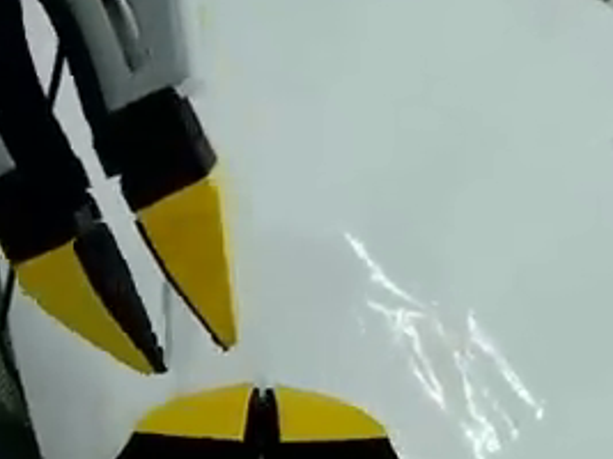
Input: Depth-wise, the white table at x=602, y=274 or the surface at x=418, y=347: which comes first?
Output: The surface at x=418, y=347.
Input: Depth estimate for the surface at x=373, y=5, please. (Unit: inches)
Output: 24.8 inches.
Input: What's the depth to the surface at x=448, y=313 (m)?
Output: 0.291 metres.
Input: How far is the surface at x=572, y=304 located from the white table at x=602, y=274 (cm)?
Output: 4.9 centimetres.
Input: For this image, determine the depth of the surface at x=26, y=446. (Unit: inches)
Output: 8.4 inches.
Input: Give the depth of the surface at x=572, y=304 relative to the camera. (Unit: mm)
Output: 303 millimetres.
